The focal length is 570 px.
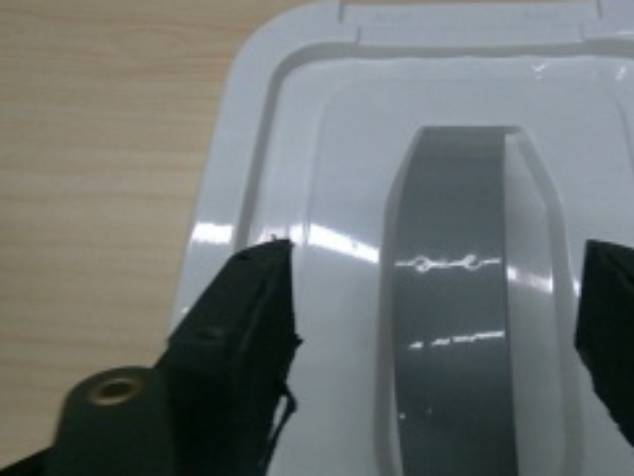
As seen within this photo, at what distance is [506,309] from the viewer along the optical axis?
0.376ft

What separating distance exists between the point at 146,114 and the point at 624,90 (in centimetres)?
16.8

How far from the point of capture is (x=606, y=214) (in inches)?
6.44

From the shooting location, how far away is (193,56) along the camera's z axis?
0.227 m

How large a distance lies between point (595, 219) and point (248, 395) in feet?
0.431

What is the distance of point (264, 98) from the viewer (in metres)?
0.201

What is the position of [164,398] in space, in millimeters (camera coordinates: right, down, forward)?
(-16, 18, 65)

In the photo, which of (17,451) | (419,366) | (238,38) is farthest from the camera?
(238,38)

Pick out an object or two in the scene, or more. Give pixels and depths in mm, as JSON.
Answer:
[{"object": "grey handle strip", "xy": [459, 324], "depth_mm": 115}]

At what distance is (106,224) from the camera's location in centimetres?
20.0

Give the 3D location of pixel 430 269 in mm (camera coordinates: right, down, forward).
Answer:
(25, 7, 121)

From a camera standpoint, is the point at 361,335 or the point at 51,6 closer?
the point at 361,335

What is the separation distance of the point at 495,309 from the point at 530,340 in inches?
1.80

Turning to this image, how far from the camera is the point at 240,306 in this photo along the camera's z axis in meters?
0.079

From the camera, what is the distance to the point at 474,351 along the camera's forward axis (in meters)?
0.113

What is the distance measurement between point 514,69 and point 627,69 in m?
0.038

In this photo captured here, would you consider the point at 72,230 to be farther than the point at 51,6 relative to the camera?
No

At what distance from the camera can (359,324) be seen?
0.160 meters
